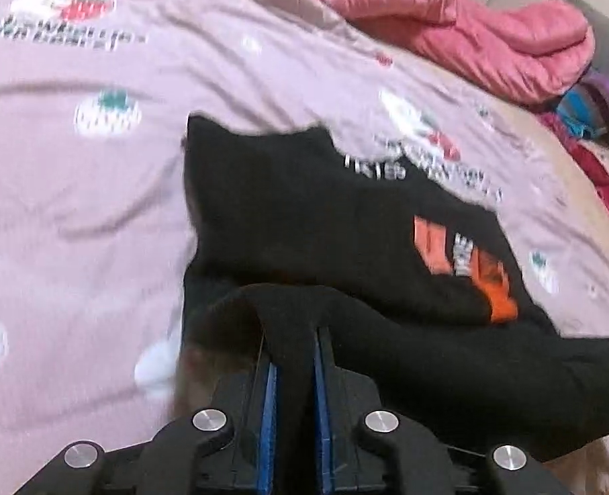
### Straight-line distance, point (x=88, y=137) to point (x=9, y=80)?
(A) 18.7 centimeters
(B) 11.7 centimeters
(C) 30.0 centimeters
(B)

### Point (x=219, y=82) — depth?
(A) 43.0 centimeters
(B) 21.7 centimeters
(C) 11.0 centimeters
(A)

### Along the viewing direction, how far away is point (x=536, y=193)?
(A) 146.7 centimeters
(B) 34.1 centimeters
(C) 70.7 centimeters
(C)

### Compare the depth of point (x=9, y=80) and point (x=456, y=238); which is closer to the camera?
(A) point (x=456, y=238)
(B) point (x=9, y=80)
(B)

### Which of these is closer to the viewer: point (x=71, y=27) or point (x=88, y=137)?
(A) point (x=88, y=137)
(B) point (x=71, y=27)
(A)

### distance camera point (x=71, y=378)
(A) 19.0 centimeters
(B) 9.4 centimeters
(A)

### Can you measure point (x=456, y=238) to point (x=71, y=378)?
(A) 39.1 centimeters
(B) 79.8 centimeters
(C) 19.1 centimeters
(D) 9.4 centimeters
(A)

